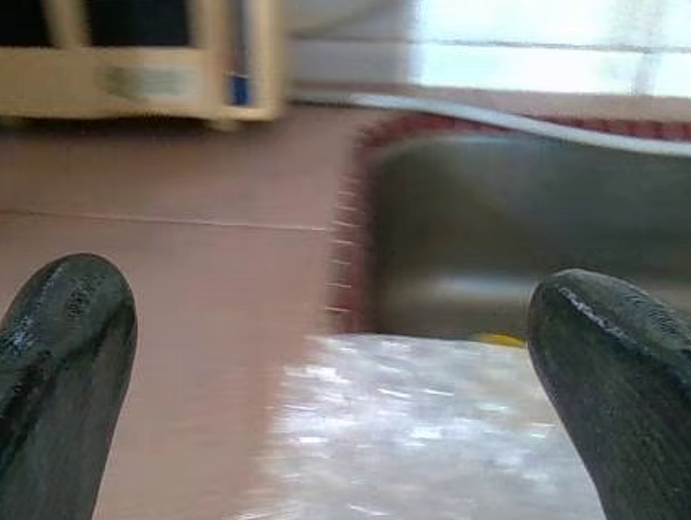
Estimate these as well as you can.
**what depth is point (118,277) at**
The camera is separated from point (118,277) by 9.3 cm.

**Now find how far point (118,277) is from point (410,170).**
Going straight from point (410,170) to point (118,277) covers 41.2 cm.

**I want the one farther from the camera, point (356,319) or point (52,485).**
Of point (356,319) and point (52,485), the camera is farther from point (356,319).

**Depth reading at point (410,170)?**
The distance between the lens and point (410,170) is 49.2 cm.

**Which is at less depth: point (232,375) or point (175,240)?**
Between point (232,375) and point (175,240), the one closer to the camera is point (232,375).

**Guess how far point (487,465) is from the lens.**
The distance between the lens and point (487,465) is 17.3 cm.

